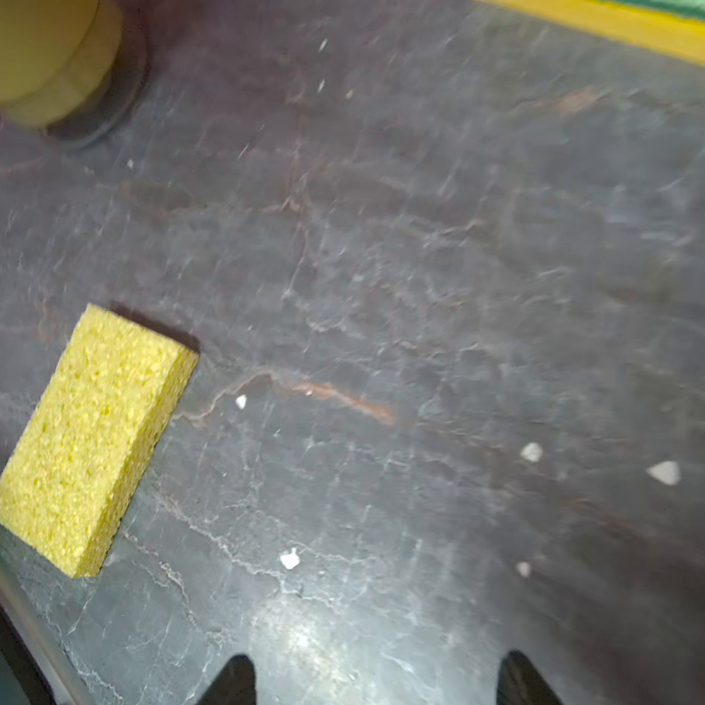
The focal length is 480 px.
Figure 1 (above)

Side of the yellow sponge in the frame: left.
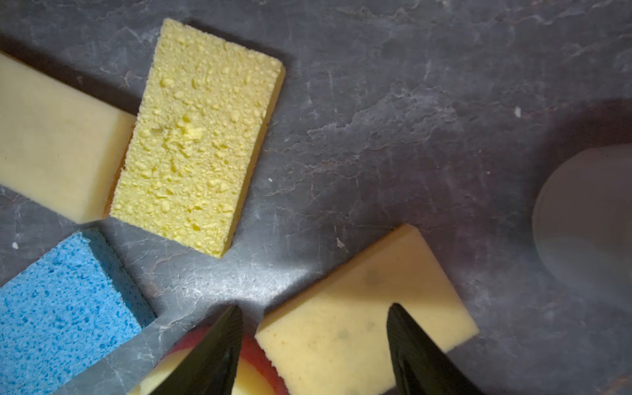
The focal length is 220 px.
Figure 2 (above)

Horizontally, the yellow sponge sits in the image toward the left.
